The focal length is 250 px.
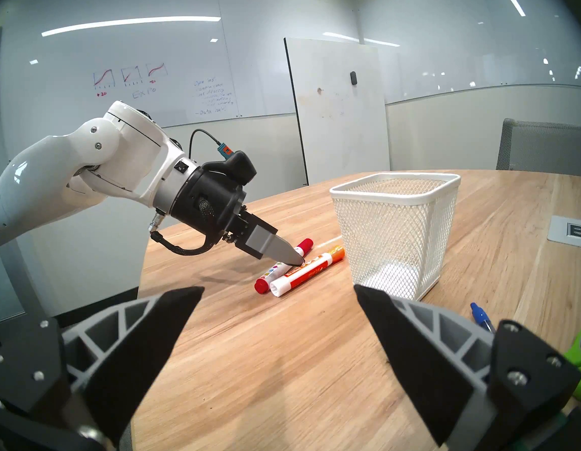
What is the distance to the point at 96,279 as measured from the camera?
5.320ft

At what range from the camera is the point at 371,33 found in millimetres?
2624

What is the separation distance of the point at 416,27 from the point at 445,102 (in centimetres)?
86.2

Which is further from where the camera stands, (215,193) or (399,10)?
(399,10)

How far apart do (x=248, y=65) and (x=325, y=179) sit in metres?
1.229

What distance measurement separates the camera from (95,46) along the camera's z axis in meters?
1.346

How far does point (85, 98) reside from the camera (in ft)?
4.547

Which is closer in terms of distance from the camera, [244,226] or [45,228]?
[244,226]

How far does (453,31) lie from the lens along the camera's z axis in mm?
1952

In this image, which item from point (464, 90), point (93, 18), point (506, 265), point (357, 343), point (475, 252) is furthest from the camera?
point (464, 90)

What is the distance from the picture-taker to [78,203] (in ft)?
0.793

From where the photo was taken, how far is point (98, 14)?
4.250 feet

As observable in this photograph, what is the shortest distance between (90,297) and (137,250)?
1.696ft

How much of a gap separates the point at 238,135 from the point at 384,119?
1.706 metres

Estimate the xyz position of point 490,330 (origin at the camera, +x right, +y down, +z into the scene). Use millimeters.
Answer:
(146, 76, 158)

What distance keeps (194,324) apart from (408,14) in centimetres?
335.6

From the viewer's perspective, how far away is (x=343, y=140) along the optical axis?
2.444 metres

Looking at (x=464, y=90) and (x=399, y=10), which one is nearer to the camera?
(x=464, y=90)

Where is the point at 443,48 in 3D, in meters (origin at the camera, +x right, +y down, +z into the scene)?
(1.526, -1.735, 2.097)

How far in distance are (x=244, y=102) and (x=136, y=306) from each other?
2.270 meters

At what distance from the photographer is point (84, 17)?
4.080ft

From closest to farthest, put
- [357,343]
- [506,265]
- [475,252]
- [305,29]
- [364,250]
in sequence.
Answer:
[357,343] → [364,250] → [506,265] → [475,252] → [305,29]

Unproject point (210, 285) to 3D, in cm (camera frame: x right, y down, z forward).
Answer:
(-10.8, 8.1, 32.6)
